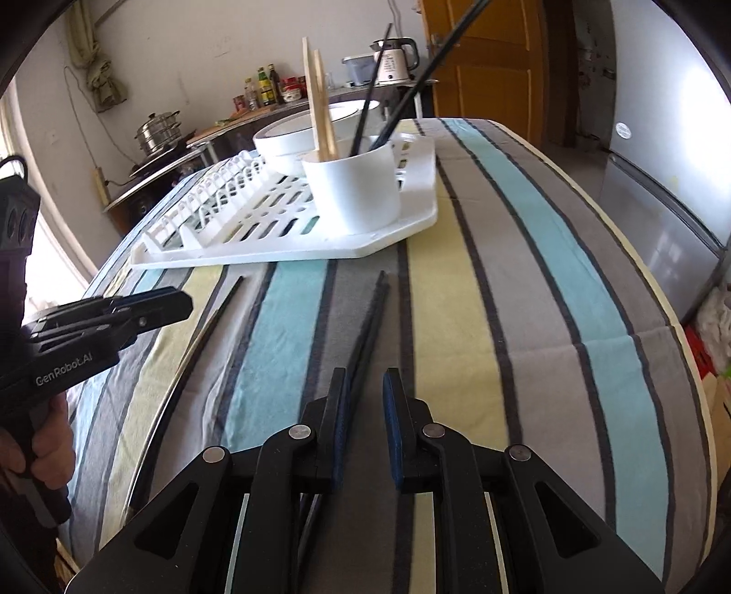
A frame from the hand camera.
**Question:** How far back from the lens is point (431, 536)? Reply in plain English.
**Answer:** It's 8.7 cm away.

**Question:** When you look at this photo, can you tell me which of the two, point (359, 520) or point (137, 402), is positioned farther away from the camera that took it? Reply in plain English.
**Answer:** The farther one is point (137, 402).

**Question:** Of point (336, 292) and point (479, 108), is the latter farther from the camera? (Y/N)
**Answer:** Y

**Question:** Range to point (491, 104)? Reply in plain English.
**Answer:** It's 114.5 cm away.

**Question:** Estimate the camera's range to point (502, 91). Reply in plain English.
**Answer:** Close to 108.0 cm.

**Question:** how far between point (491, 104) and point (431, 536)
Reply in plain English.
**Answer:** 176.0 cm

